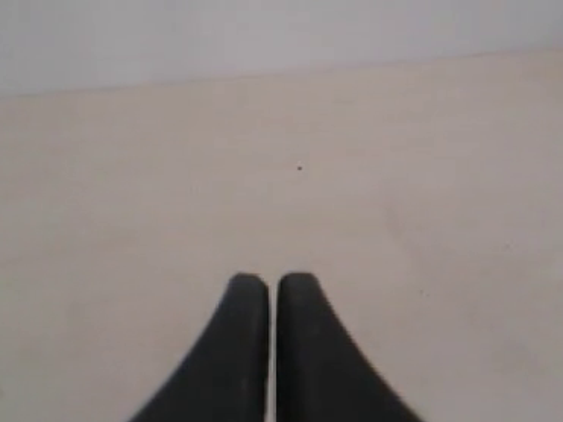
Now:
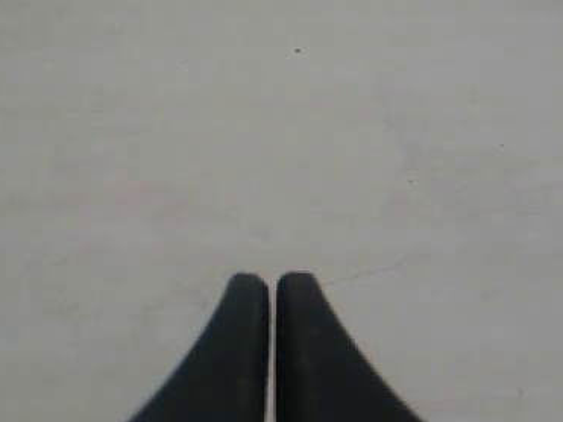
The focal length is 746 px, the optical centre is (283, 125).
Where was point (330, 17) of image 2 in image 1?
[327, 131]
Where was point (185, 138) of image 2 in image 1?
[192, 270]
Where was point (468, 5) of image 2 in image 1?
[460, 106]
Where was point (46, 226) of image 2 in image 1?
[58, 377]
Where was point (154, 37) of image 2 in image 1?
[157, 168]
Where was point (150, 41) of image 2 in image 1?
[154, 173]
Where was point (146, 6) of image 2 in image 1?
[149, 138]
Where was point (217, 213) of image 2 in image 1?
hidden
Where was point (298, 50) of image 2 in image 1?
[298, 168]
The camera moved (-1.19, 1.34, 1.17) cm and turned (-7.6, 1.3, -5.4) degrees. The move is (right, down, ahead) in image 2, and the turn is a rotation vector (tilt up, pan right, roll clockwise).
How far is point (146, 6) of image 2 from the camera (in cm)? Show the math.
Same point in image 1: (149, 138)
Lens distortion: small
Without the rotation = (149, 138) rotated by (7.6, -1.3, 5.4) degrees = (134, 25)
Shift in y = 25 - 6 = 19 px
Pixels from centre = 25 - 125 = -100 px
Depth = (focal length * move down - pixels from centre * move ahead) / shift = (746 * 1.34 - (-100) * 1.17) / 19 = (999.64 - (-117)) / 19 = 1116.64 / 19 = 58.8 cm
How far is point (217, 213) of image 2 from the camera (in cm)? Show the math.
Same point in image 1: hidden, so can't triangulate
Depth by eye ~ 39.8 cm
